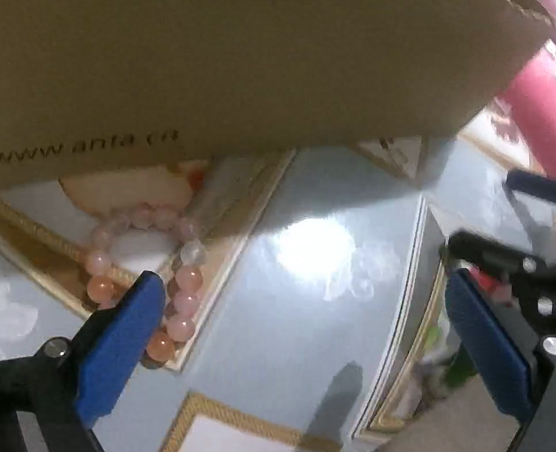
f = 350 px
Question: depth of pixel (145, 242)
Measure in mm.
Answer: 128 mm

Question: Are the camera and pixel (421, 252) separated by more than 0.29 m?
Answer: no

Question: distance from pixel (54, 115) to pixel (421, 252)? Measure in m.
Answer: 0.17 m

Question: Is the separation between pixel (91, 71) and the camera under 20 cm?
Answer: yes

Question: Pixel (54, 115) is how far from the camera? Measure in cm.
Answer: 9 cm

